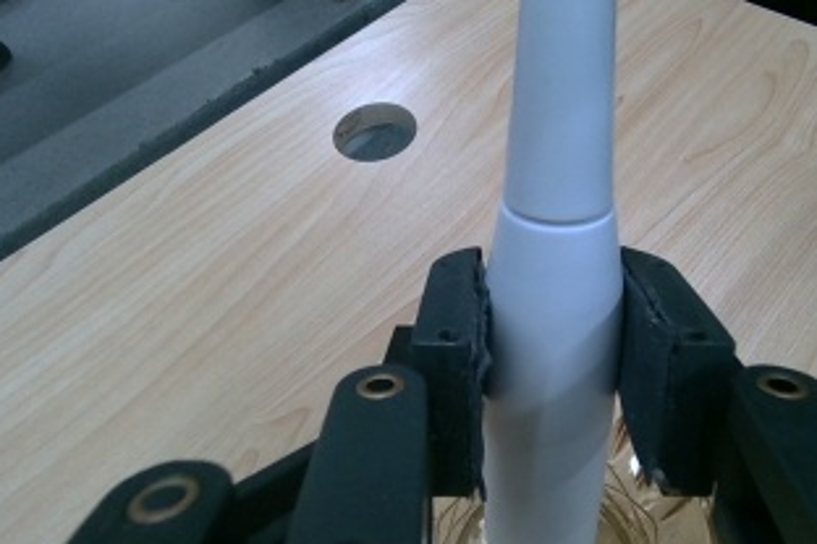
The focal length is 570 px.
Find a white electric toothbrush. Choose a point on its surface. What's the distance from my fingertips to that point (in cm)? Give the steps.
Where the fingertips would meet: pixel (538, 302), depth: about 11.4 cm
White electric toothbrush: pixel (553, 270), depth: about 8.7 cm
Forward = object depth - fingertip depth = 8.7 - 11.4 = -2.7 cm
Right of the fingertips: about 0.0 cm
Down from the fingertips: about -0.7 cm
Total distance = sqrt(forward^2 + right^2 + down^2) = sqrt((-2.7)^2 + 0.0^2 + (-0.7)^2) = 2.8 cm
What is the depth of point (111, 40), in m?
1.401
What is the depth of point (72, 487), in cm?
22.7
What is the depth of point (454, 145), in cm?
32.5
